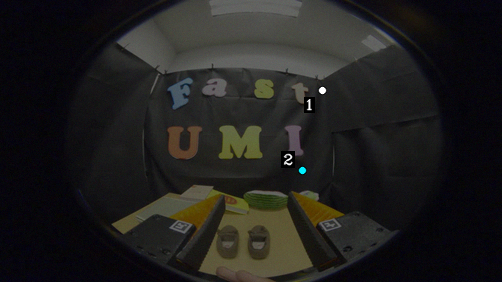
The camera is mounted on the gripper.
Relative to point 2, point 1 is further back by 16.4 cm.
